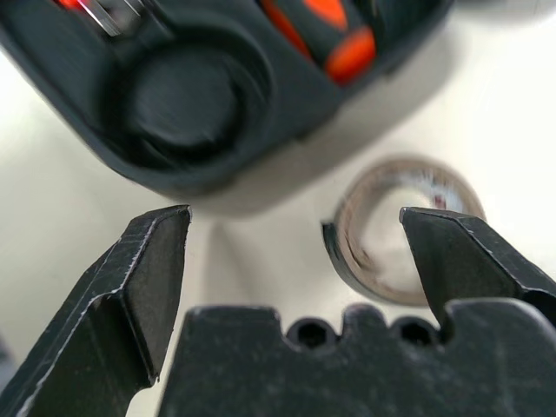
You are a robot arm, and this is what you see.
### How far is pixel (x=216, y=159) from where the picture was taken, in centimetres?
approx. 10.5 cm

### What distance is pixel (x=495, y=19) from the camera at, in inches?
approx. 5.8 in

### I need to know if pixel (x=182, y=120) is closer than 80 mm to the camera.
no

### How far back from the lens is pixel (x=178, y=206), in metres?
approx. 0.107 m

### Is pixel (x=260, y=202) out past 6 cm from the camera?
yes

